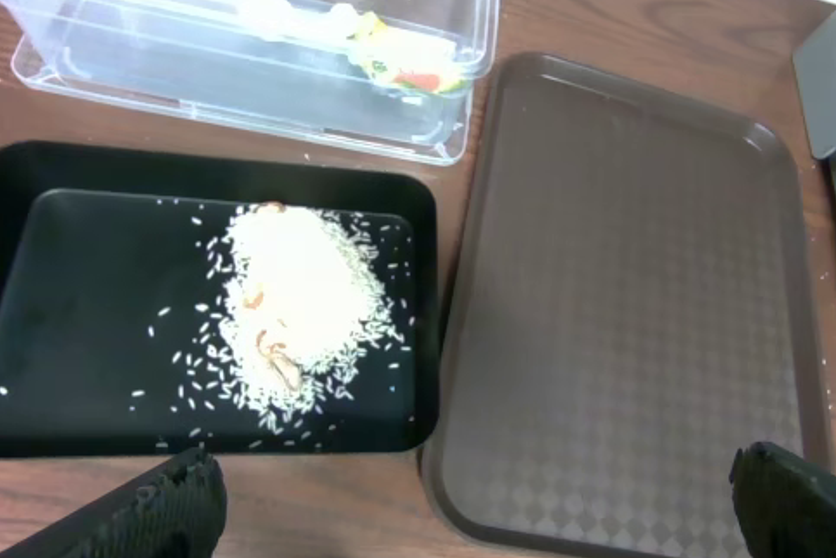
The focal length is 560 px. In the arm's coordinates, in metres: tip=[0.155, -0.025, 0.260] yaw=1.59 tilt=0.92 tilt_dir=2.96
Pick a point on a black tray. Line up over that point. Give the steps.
Black tray: at (77, 257)
Spot straight below the gripper: (356, 522)
Gap right in the image: about -0.188 m
Gap up in the image: about 0.149 m
Image right, in the arm's axes = (cos(yaw), sin(yaw)) = (cos(1.59), sin(1.59)) = (-0.019, 1.000)
Image up, in the arm's axes = (-sin(yaw), cos(yaw)) = (-1.000, -0.019)
Move = gap right * image right + gap up * image up = -0.188 * (-0.019, 1.000) + 0.149 * (-1.000, -0.019) = (-0.145, -0.191) m
New position = tip + move = (0.155, -0.025) + (-0.145, -0.191) = (0.010, -0.216) m
Distance to move = sqrt((-0.145)^2 + (-0.191)^2) = 0.240 m
Lined up to begin with (within 0.02 m)? 0.240 >= 0.02, so no
